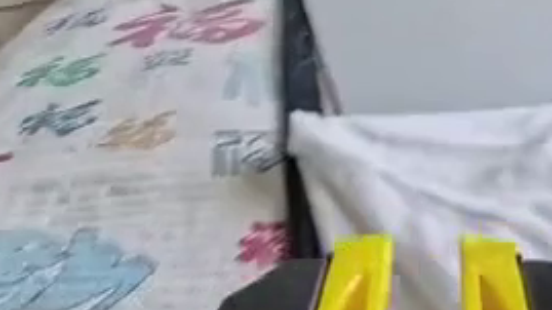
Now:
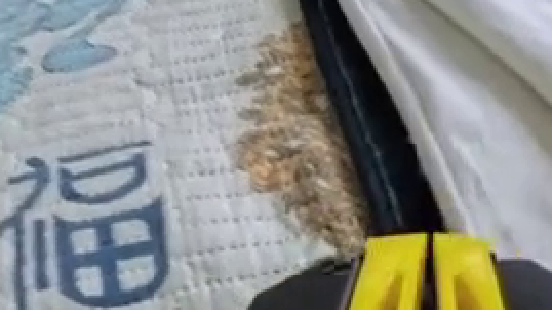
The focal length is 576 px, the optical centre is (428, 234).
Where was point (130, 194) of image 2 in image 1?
out of view
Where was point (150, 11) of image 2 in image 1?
out of view
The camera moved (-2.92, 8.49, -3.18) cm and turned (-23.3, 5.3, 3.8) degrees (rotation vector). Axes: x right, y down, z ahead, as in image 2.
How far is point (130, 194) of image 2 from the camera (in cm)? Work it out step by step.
Match in image 1: out of view, so can't triangulate
Depth by eye ≈ 28.5 cm
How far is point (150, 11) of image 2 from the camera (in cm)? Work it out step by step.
Match in image 1: out of view, so can't triangulate
Depth by eye ≈ 37.2 cm
